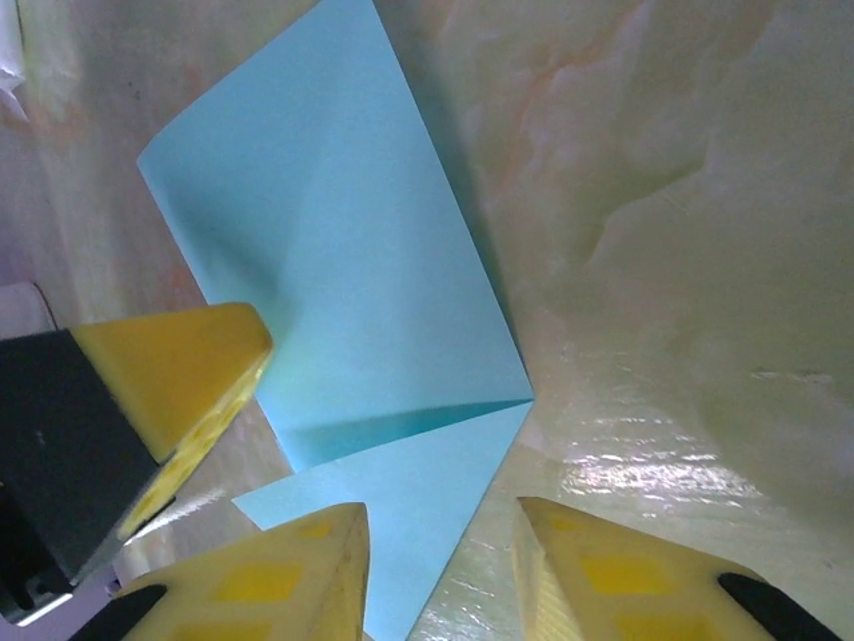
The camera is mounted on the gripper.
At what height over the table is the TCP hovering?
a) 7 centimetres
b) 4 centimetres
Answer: b
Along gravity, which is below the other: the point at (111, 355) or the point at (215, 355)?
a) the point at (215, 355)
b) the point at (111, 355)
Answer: a
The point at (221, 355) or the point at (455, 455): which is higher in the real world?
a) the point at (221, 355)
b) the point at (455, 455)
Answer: a
